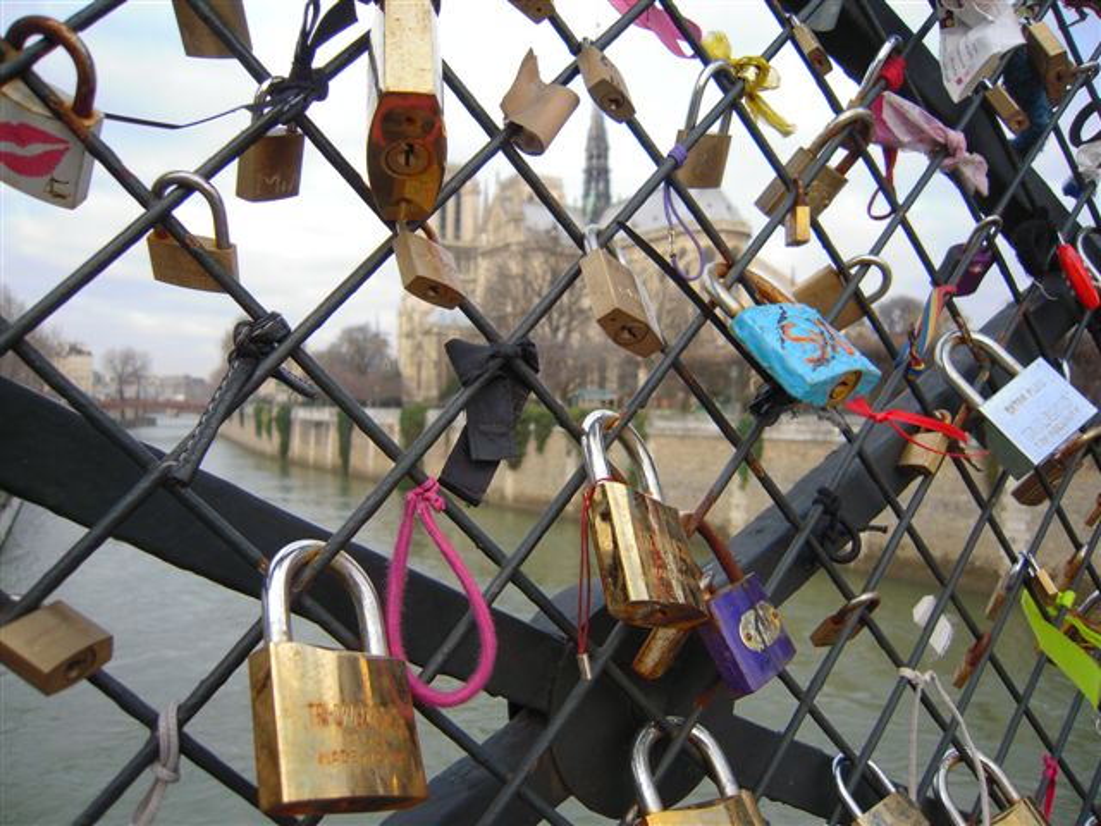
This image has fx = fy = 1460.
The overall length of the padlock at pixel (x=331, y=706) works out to 6.6 cm.
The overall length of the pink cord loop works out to 6.1 cm.
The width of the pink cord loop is 2.7 cm.
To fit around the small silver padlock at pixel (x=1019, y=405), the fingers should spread 3.9 cm.
